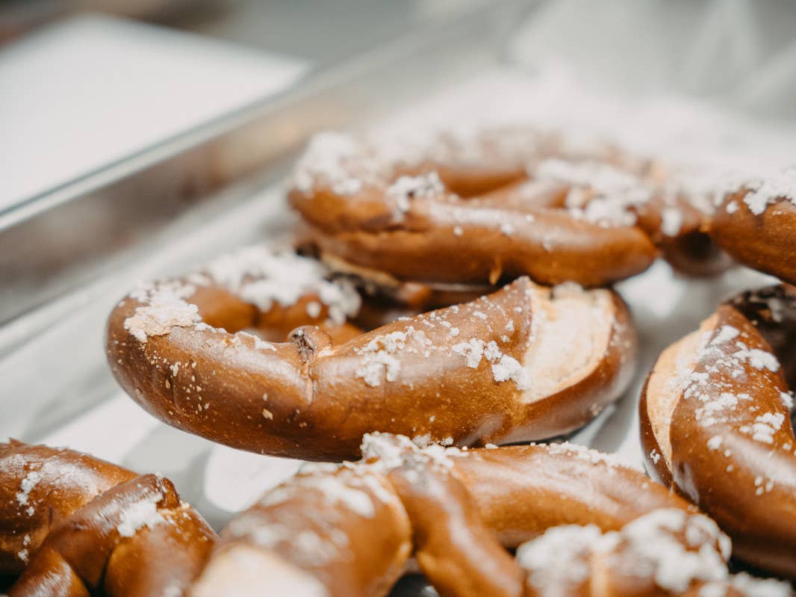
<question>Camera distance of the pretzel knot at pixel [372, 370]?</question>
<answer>0.25 m</answer>
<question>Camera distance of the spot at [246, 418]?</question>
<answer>0.25 m</answer>
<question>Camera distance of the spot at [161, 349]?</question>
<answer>0.26 m</answer>
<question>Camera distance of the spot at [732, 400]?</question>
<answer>0.25 m</answer>
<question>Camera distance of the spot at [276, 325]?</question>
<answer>0.30 m</answer>
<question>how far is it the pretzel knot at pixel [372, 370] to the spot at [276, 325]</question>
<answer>0.07 m</answer>
